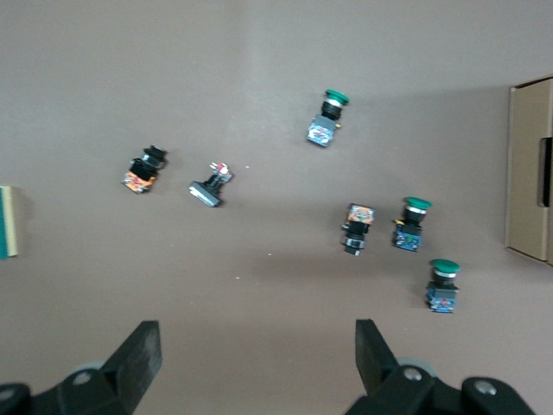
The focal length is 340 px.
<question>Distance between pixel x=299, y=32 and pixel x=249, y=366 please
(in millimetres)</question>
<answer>549 millimetres</answer>
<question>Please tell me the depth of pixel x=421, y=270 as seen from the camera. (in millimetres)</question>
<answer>532 millimetres</answer>
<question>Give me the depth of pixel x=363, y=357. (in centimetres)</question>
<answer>13.6 centimetres</answer>
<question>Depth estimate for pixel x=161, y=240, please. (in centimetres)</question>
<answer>55.7 centimetres</answer>
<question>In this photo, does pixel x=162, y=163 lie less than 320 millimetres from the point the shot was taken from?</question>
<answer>No</answer>
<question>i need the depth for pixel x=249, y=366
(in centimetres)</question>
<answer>58.0 centimetres</answer>
